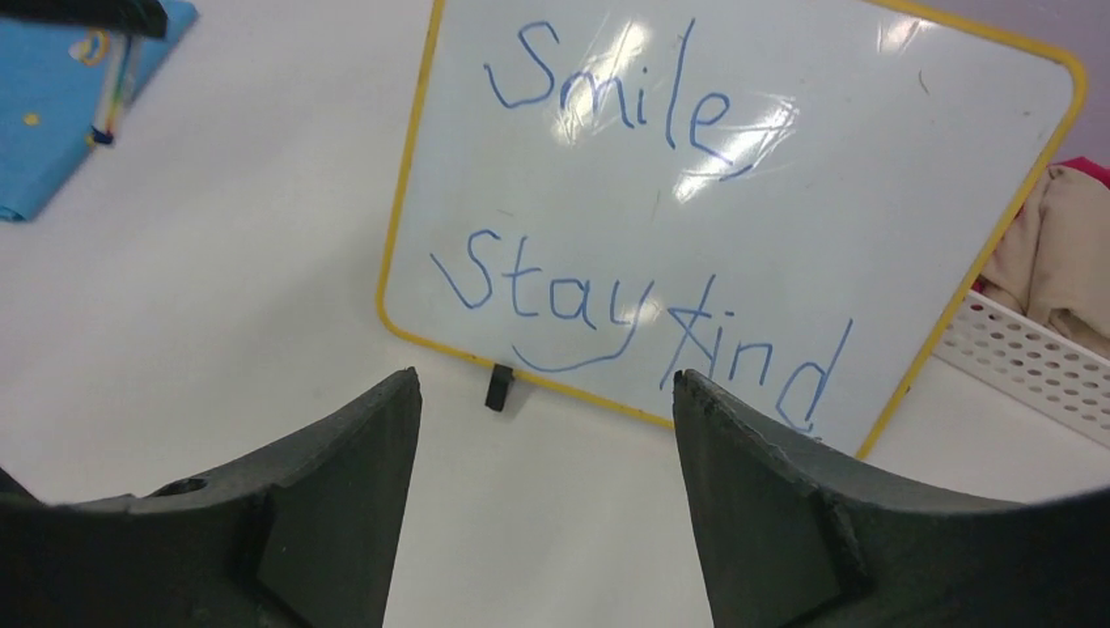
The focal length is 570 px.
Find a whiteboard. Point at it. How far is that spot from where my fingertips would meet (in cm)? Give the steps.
Where the fingertips would meet: pixel (546, 379), depth ≈ 15.0 cm
Whiteboard: pixel (715, 183), depth ≈ 33.0 cm
Forward = object depth - fingertip depth = 33.0 - 15.0 = 18.0 cm
Right of the fingertips ≈ 9.7 cm
Down from the fingertips ≈ -9.4 cm
Distance = √(forward² + right² + down²) = √(18.0² + 9.7² + (-9.4)²) = 22.5 cm
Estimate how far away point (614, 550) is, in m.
0.36
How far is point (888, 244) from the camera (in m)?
0.33
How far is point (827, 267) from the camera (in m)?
0.34
